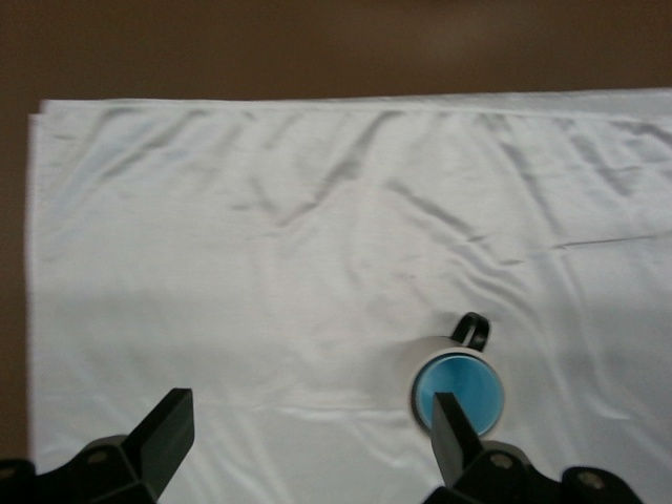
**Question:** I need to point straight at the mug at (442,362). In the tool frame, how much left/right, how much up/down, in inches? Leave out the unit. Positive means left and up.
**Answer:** (-4, -2)

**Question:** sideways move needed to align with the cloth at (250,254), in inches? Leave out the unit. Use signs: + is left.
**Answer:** 4

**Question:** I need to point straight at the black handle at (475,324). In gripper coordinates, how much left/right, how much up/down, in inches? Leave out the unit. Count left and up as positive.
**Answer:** (-6, -1)

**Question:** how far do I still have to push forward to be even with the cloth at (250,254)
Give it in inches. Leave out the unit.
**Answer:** 12

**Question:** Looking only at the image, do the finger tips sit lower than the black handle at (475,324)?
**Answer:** yes

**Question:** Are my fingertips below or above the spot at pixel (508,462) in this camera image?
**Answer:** above

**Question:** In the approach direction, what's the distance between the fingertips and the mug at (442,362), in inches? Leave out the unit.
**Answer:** 8

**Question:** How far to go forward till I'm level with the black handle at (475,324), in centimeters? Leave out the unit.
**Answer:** 24

